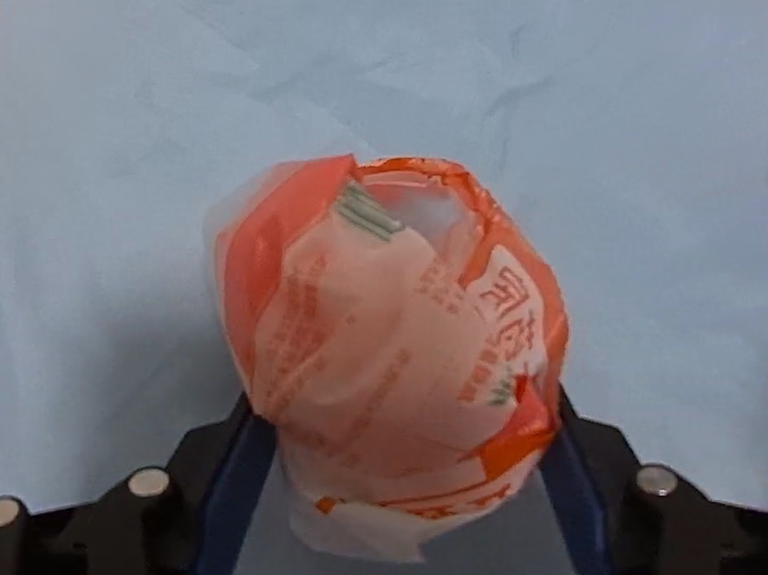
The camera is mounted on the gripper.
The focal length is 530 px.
1. i need the depth for the blue bed sheet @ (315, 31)
Give it in inches. A rough figure will do.
8 inches
2. The crumpled orange-and-white wrapper is how far from the camera? Give it in inches. A rough figure will do.
3 inches
3. Does the crumpled orange-and-white wrapper surpass 5 inches in width?
no
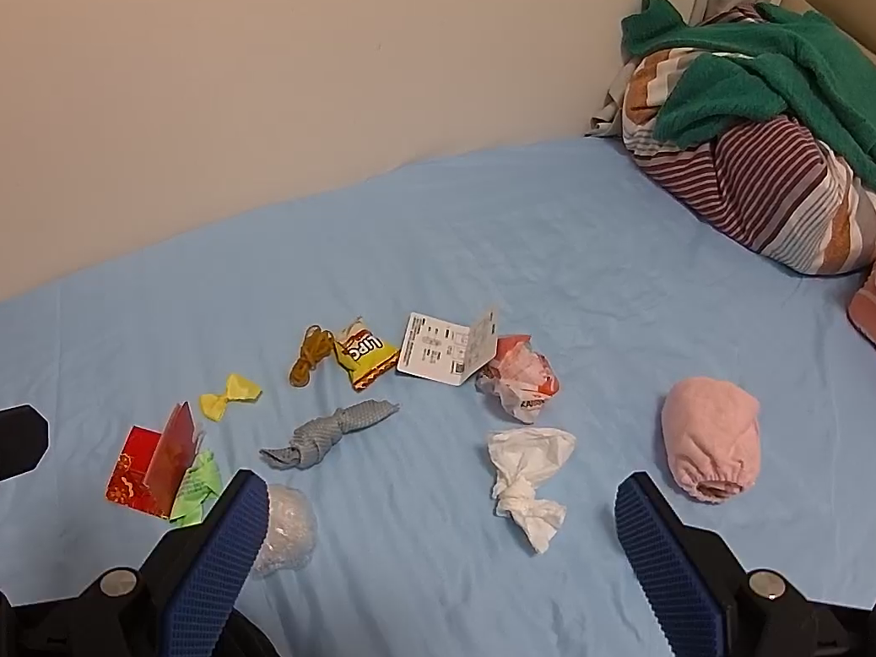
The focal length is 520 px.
4. i need the depth for the pink rolled cloth
Give it in inches. A rough figure will do.
17 inches
5. The crumpled red-white wrapper is how far from the camera? Give it in inches. A rough figure will do.
20 inches
6. Does the crumpled red-white wrapper surpass 2 inches in width?
yes
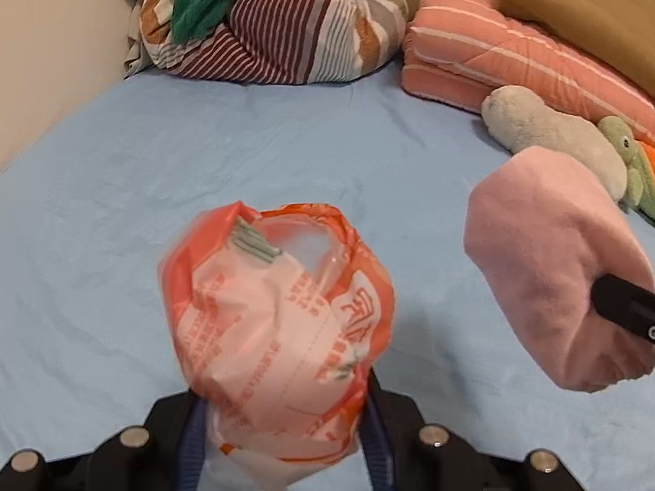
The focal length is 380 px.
7. i need the depth for the folded pink striped quilt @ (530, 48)
Give it in inches. A rough figure will do.
18 inches
8. The pink cloth is how far from the camera? Give it in inches. A rough figure will do.
5 inches
9. Does the crumpled orange-and-white plastic bag surpass 2 inches in width?
yes
